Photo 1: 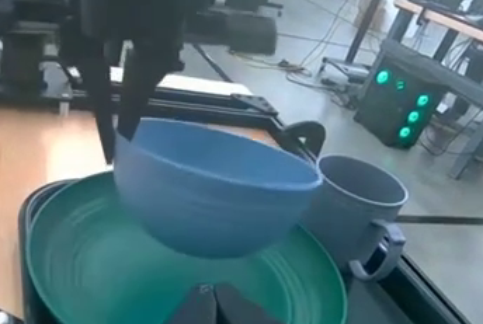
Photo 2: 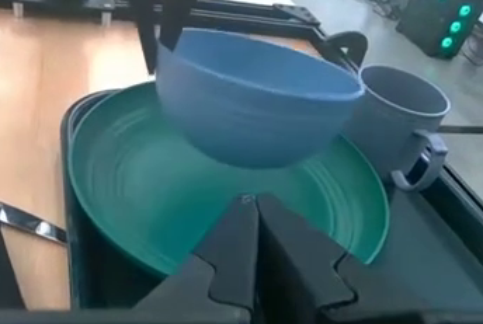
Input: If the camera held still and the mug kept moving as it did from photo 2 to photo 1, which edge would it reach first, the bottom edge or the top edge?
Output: the bottom edge
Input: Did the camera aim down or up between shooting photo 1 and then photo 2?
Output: down
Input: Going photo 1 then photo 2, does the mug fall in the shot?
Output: no
